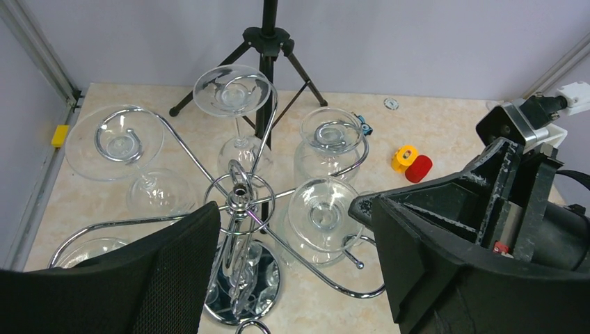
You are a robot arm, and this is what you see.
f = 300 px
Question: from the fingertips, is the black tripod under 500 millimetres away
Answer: yes

